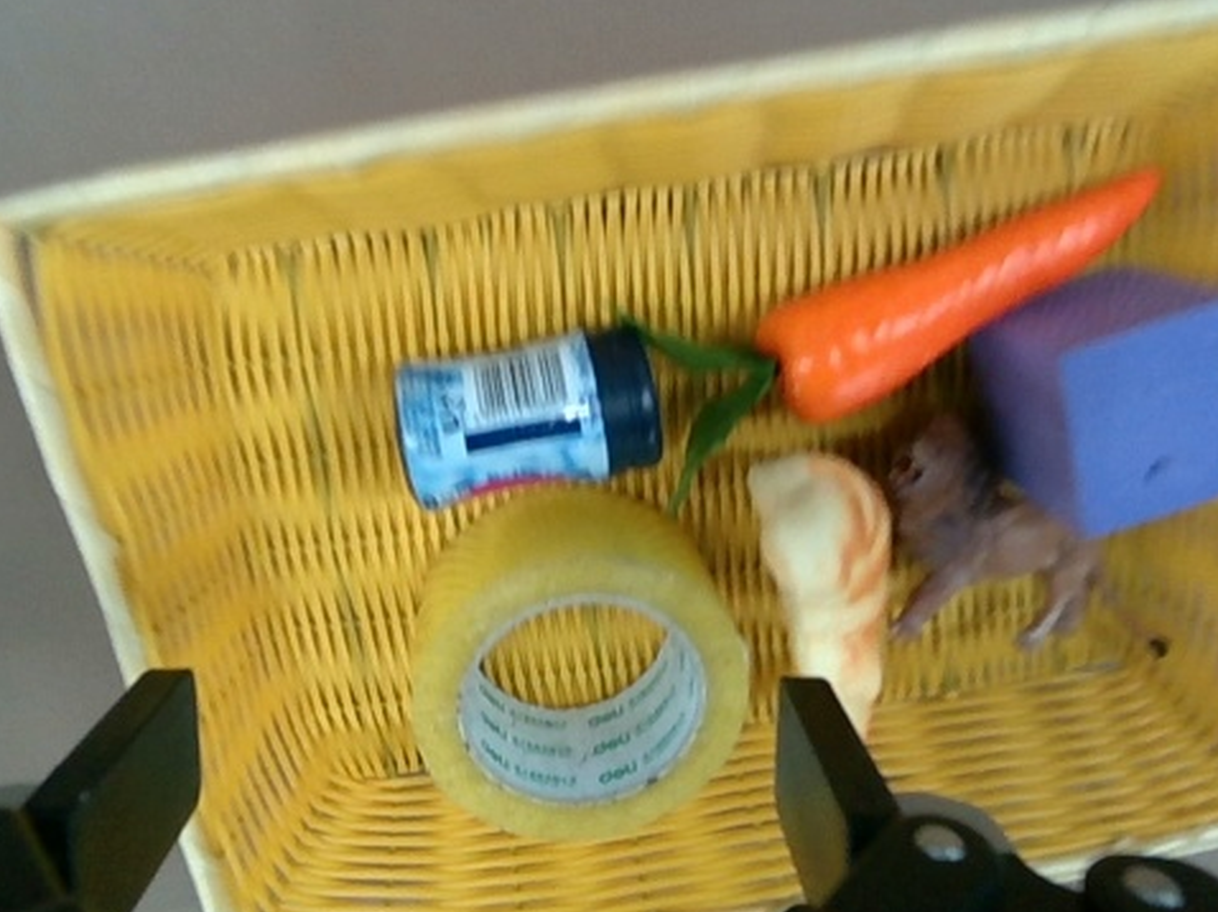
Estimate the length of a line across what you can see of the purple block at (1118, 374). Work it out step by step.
True span ≈ 7.9 cm
Endpoints: (1097, 274), (1150, 521)
Span in pixels = sqrt((1150 - 1097)^2 + (521 - 274)^2) = 253 px
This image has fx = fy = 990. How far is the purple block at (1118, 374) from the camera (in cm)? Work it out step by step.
Depth = focal length * true span / span in pixels = 990 * 7.9 / 253 = 30.9 cm
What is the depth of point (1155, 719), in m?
0.37
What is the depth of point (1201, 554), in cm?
34.4
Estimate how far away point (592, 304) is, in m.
0.33
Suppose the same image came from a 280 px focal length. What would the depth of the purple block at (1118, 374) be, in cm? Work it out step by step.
Depth = focal length * true span / span in pixels = 280 * 7.9 / 253 = 8.7 cm
